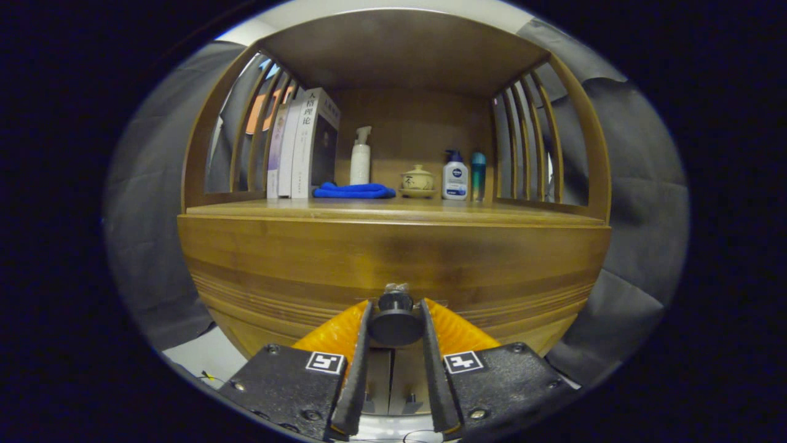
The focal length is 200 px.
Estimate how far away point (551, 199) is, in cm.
27.0
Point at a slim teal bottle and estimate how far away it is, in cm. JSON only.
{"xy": [479, 160], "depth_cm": 44.7}
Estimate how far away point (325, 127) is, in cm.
36.1
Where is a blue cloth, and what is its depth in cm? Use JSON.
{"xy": [356, 191], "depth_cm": 34.9}
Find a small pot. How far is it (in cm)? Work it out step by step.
Location: (416, 179)
Edges: (402, 177), (433, 177)
Span in pixels = 433 - 402 = 31 px
Physical span ~ 6.7 cm
Depth = focal length * physical span / span in pixels = 200 * 6.7 / 31 = 43.2 cm
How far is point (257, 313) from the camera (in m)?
0.145
